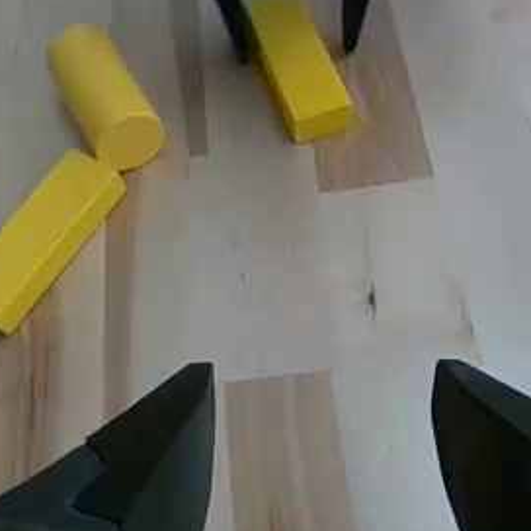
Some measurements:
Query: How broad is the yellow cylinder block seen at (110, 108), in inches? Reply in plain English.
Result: The yellow cylinder block seen at (110, 108) is approximately 1.1 in in width.
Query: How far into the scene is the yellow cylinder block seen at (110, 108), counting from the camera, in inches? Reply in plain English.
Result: The distance from the camera to the yellow cylinder block seen at (110, 108) is 9.7 in.
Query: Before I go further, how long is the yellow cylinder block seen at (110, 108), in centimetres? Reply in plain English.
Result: The longest side of the yellow cylinder block seen at (110, 108) is approximately 6.6 cm.
